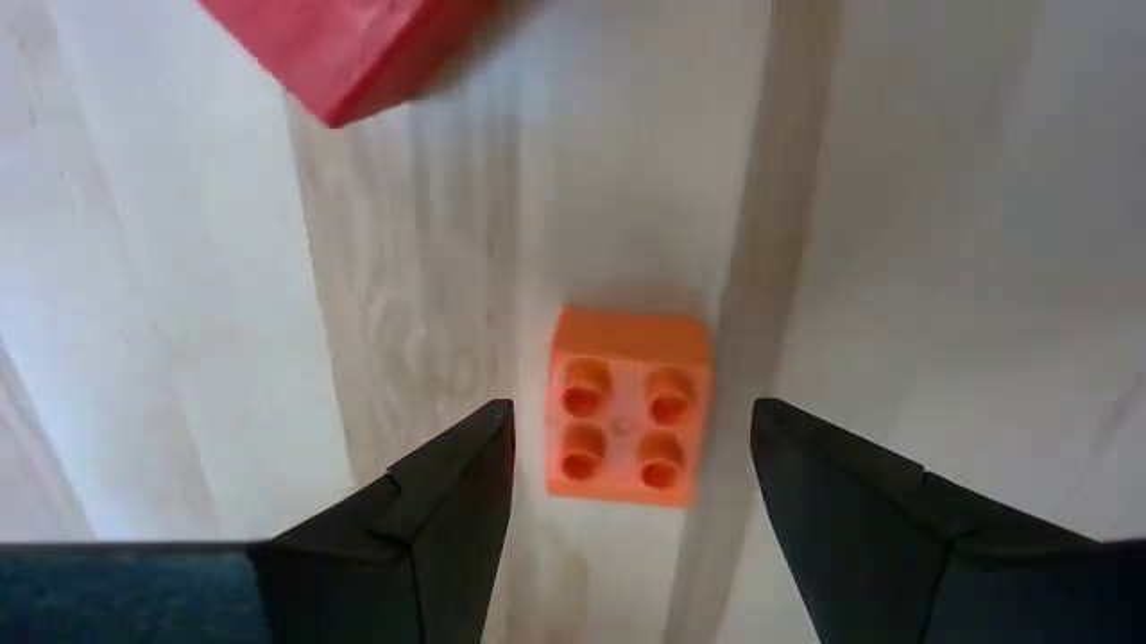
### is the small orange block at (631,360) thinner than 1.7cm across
No.

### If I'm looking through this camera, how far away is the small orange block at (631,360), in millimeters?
About 110mm.

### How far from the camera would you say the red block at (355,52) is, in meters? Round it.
About 0.08m.

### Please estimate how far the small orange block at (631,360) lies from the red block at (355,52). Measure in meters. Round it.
About 0.07m.

